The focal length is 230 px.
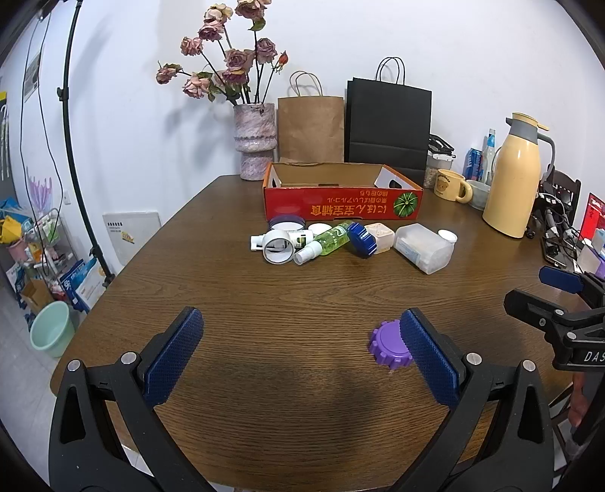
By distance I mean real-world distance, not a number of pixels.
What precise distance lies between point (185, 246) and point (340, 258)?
26.0 centimetres

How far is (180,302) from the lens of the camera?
258 mm

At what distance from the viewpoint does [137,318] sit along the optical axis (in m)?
0.226

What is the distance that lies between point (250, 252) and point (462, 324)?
0.318 m

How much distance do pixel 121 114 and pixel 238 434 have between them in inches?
43.11

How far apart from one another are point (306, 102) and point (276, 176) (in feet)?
0.838

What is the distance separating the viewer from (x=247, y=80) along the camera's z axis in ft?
1.608

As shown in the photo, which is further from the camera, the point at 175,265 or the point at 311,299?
the point at 175,265

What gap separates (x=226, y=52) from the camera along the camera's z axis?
40.7 centimetres

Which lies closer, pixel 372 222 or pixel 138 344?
pixel 138 344

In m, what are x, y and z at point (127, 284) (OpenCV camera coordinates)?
(-0.262, 0.067, 0.276)

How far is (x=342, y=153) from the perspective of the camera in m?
0.667

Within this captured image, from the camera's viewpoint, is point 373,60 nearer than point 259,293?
No

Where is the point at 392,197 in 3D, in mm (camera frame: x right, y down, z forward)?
(180, -84, 432)

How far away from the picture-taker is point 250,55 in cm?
42.8

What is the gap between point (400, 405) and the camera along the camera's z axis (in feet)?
0.499

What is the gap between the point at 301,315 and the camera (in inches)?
9.87
